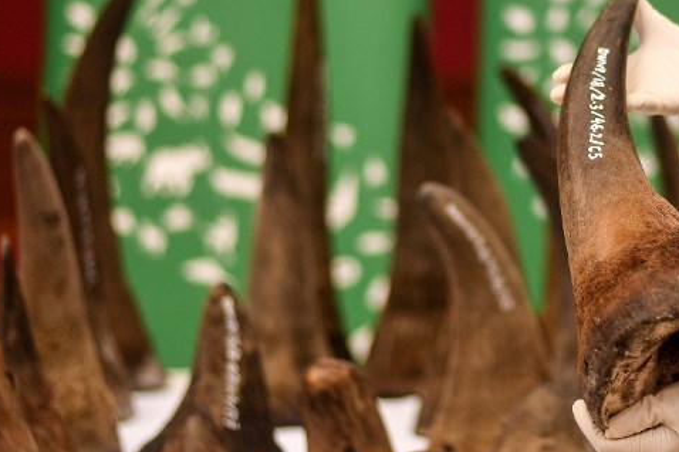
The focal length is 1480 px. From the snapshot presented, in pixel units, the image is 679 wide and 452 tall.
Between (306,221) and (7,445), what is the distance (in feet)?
2.93

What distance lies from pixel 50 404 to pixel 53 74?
167cm

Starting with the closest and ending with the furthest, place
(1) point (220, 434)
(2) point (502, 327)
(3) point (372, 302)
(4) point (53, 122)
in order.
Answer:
(1) point (220, 434) → (2) point (502, 327) → (4) point (53, 122) → (3) point (372, 302)

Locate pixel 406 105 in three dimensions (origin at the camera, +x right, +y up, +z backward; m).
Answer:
(0.13, 0.24, -2.94)

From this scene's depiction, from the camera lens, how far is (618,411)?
1.54 m

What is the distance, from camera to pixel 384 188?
3.65 m

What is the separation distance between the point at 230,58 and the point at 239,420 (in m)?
1.77

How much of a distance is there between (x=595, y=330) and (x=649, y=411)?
0.59 ft

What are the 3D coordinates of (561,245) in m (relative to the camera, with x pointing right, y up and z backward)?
(0.36, -0.03, -2.42)

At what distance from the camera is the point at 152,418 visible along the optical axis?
2809 mm

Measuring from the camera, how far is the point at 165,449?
195 cm

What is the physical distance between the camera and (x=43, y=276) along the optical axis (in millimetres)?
2434

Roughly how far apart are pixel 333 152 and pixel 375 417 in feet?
5.26

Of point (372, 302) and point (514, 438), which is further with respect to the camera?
point (372, 302)

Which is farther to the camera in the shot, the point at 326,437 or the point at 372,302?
the point at 372,302

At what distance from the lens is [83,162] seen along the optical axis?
2.85 metres

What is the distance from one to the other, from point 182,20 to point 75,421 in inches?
60.4

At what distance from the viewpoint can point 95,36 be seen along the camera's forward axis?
299 centimetres

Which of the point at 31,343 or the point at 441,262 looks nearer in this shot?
the point at 31,343

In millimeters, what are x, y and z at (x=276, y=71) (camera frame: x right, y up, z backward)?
(-158, 385, -3695)

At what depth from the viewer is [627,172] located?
152 centimetres

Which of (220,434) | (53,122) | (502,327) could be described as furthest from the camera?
(53,122)

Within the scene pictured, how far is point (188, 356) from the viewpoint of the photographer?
361 centimetres
